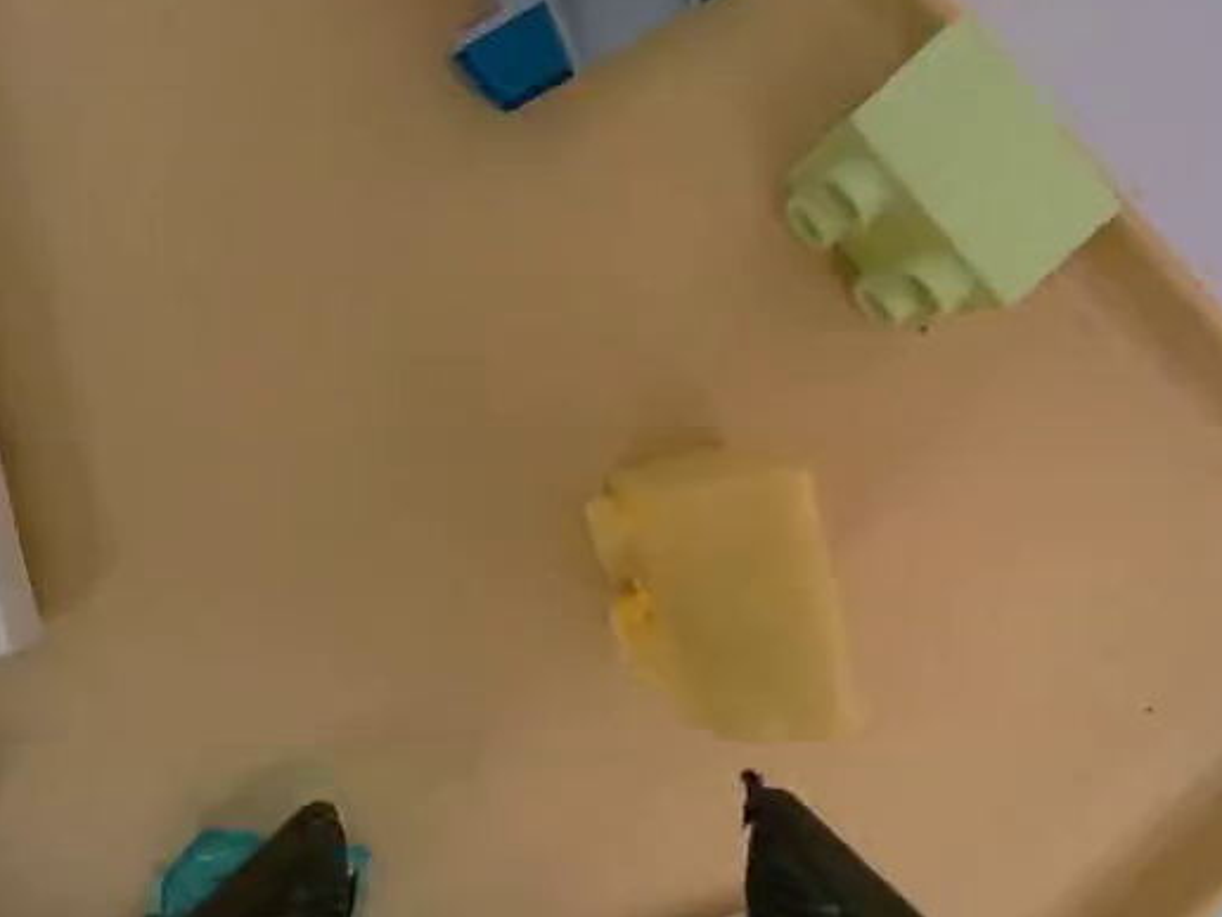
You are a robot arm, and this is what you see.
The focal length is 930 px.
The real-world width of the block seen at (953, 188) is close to 35 millimetres.
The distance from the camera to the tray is 149 millimetres.
